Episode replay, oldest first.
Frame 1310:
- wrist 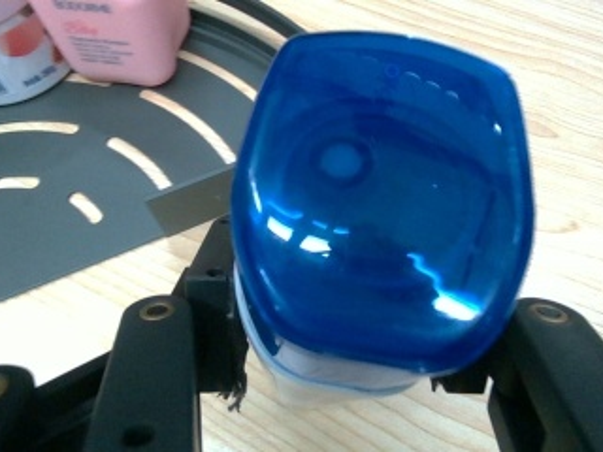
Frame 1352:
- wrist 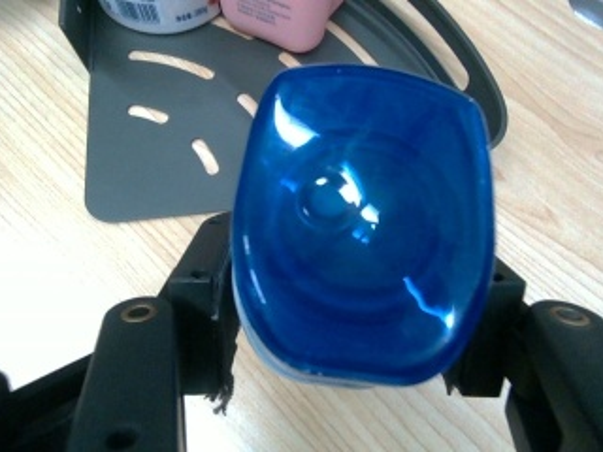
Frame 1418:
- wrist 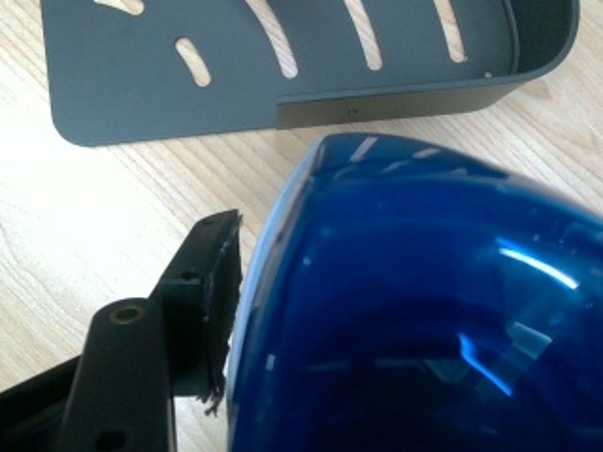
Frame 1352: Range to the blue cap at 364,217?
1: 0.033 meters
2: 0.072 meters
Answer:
2: 0.072 meters
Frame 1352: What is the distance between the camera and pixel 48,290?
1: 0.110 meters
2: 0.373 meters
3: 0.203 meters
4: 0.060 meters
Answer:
3: 0.203 meters
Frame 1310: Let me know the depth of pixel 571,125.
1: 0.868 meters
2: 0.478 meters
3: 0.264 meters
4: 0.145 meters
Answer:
3: 0.264 meters
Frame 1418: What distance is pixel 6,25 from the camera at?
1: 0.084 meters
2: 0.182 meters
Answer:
2: 0.182 meters
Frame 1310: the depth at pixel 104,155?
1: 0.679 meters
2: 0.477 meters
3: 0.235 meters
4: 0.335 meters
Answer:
3: 0.235 meters
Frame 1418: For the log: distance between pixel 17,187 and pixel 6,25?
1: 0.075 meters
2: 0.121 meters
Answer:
1: 0.075 meters
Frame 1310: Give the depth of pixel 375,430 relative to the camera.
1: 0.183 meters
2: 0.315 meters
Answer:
1: 0.183 meters
